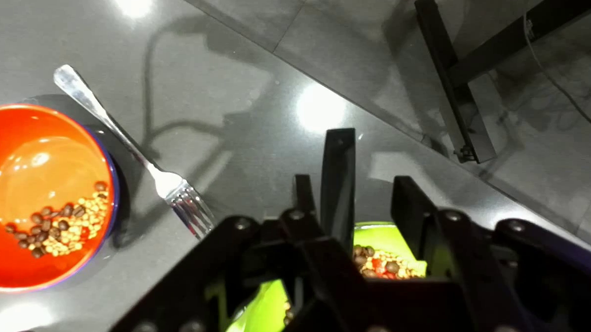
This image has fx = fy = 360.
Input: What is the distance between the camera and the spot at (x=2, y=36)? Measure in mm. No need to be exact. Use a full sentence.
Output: The distance from the camera to the spot at (x=2, y=36) is 325mm.
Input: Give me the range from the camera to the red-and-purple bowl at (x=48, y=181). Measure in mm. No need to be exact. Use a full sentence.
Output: The distance from the camera to the red-and-purple bowl at (x=48, y=181) is 307mm.
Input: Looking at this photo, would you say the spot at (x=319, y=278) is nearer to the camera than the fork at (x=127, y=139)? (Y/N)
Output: Y.
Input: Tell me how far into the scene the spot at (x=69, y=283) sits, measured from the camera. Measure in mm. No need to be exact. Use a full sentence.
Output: The spot at (x=69, y=283) sits 313mm from the camera.
